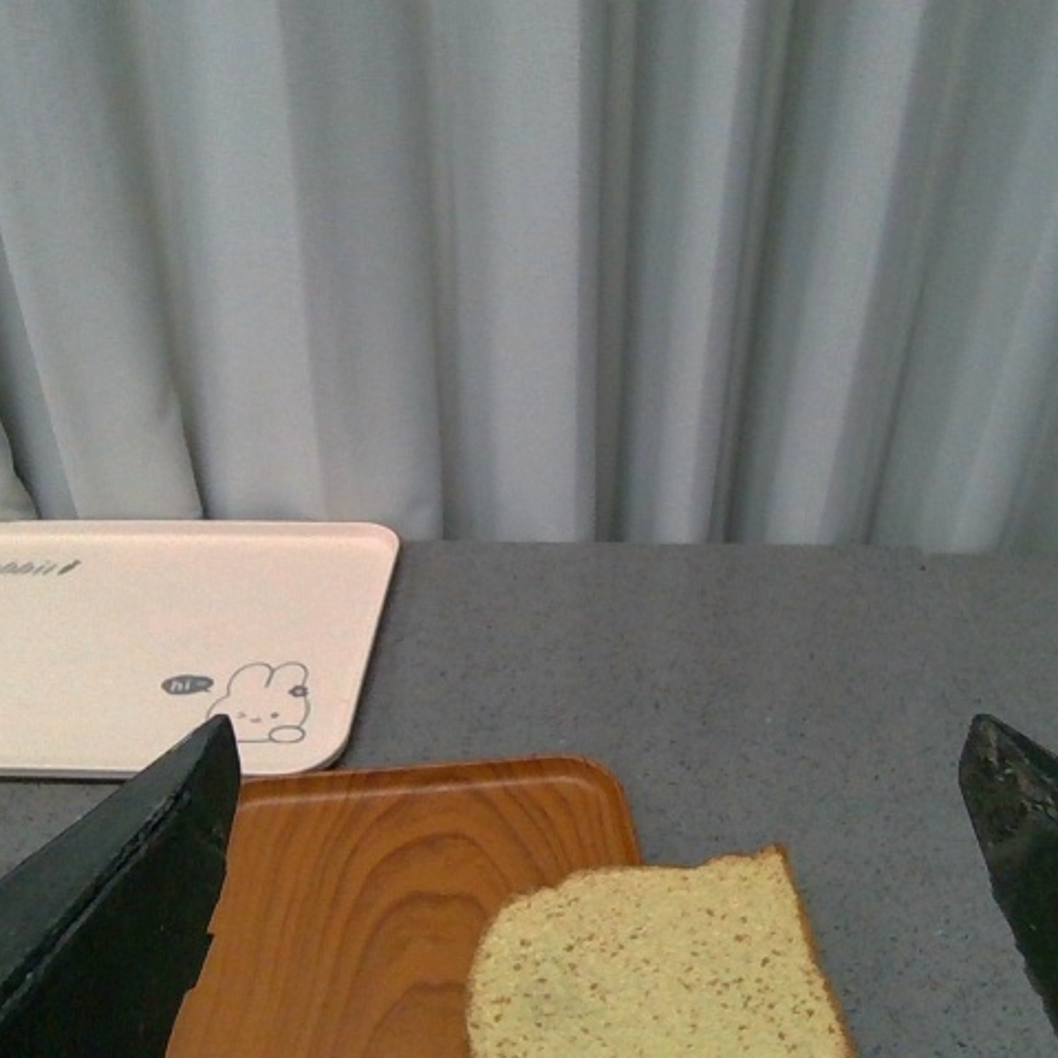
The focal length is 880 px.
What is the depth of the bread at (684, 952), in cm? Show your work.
True size ≈ 13.7 cm
Edge pixels: (477, 952), (816, 952)
Size in pixels = 816 − 477 = 339 px
Depth = focal length × true size / size in pixels = 880 × 13.7 / 339 = 35.6 cm
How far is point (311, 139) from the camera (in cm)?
54.4
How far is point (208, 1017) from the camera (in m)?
0.37
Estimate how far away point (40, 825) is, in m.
0.46
